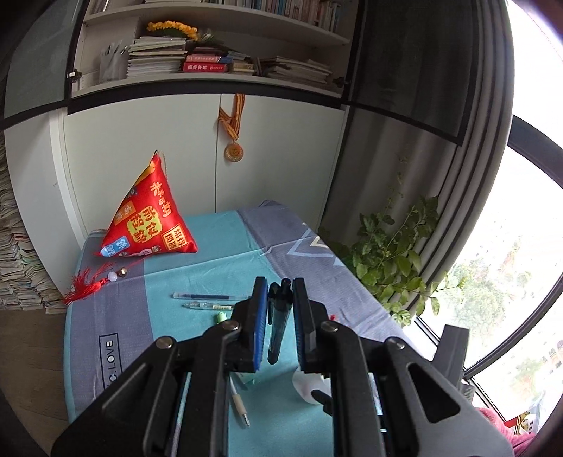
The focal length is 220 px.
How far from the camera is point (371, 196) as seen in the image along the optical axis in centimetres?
86.8

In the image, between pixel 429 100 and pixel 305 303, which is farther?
pixel 429 100

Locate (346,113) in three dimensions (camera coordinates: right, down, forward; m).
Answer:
(0.270, -0.498, 0.797)

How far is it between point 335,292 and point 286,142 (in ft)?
1.901

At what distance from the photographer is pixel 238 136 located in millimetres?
643

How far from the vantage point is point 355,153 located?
2.940ft

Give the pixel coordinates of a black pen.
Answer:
(278, 323)

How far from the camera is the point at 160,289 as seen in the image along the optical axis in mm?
329

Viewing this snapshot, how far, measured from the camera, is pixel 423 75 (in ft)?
1.544

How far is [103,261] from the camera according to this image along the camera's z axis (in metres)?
0.336

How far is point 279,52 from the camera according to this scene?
773 millimetres

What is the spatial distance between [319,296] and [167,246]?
0.305 metres

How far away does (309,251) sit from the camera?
48.8cm

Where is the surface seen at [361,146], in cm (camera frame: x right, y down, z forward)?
(34.7, -36.7, 86.2)

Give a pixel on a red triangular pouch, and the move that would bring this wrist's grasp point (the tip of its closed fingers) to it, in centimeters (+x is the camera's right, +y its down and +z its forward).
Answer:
(151, 214), offset (-23.2, -6.1, 20.3)

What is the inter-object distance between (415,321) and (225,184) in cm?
120.2

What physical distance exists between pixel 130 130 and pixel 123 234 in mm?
379

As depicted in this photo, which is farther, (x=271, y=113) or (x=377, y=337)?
(x=271, y=113)
